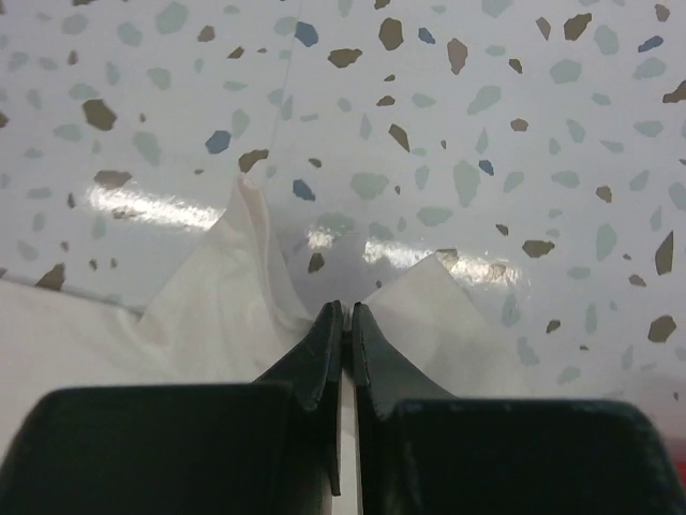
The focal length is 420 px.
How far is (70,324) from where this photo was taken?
0.797ft

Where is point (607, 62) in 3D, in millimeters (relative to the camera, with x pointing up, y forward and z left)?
(121, 250, -153)

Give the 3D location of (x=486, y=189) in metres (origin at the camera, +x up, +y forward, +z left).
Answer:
(0.044, 0.249, -0.080)

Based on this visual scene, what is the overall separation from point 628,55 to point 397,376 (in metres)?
0.27

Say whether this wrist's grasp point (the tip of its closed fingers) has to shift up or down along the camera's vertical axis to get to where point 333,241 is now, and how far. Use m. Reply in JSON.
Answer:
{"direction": "up", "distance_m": 0.031}

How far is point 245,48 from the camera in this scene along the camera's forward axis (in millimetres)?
244

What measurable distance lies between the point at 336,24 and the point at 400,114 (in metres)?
0.07

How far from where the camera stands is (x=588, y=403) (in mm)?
33

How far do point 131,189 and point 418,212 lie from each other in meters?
0.17

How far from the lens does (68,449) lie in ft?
0.10

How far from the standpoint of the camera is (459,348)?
244mm

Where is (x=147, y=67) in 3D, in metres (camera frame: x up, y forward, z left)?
(0.114, 0.242, 0.119)

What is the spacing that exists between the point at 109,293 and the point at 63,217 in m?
0.05

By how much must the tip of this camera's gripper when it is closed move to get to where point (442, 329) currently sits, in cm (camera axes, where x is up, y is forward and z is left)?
(-2.0, 9.3, -5.3)

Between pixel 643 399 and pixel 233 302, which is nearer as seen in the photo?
pixel 233 302

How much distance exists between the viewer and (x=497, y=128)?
248mm

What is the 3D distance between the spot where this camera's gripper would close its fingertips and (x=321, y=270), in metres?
0.10

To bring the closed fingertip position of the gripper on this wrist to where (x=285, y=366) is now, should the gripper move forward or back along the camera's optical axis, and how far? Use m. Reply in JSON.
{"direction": "back", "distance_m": 0.060}

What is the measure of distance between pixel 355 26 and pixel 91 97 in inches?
6.25

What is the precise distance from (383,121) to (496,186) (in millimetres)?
77

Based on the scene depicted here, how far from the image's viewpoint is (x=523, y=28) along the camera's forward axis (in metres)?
0.25

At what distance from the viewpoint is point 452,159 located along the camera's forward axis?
248mm

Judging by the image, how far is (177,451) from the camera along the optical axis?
3.1 cm
